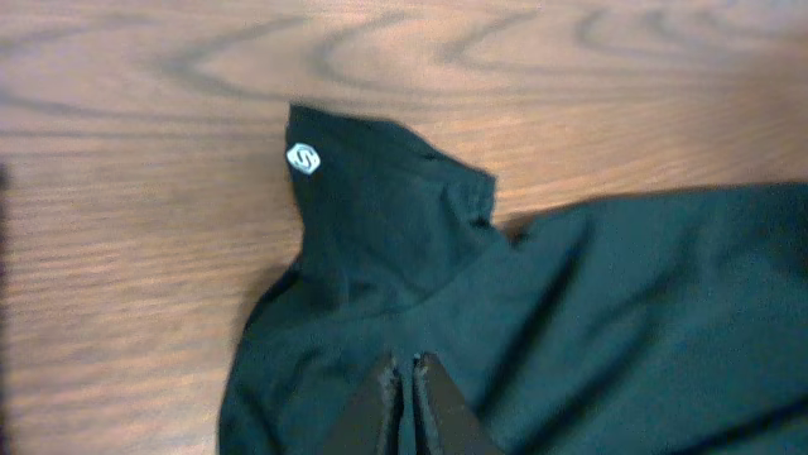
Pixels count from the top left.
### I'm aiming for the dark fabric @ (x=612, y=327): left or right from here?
Right

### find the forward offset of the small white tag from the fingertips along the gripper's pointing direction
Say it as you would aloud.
One hundred eighty-nine millimetres

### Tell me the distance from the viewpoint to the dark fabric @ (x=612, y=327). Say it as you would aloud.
Two hundred ninety-four millimetres

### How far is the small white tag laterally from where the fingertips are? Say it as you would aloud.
Left sixty-nine millimetres

